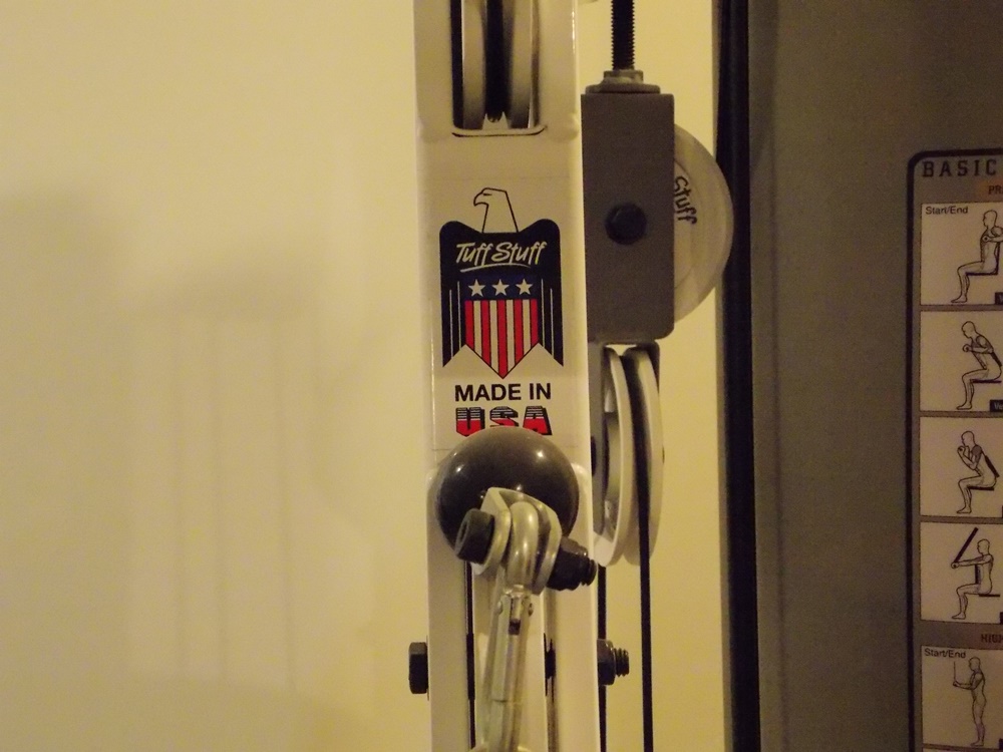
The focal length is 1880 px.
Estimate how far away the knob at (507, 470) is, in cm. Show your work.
Opposite edges: (433, 489), (579, 489)
Physical span ≈ 4.5 cm
Span in the image = 579 - 433 = 146 px
Depth = focal length * physical span / span in the image = 1880 * 4.5 / 146 = 57.9 cm
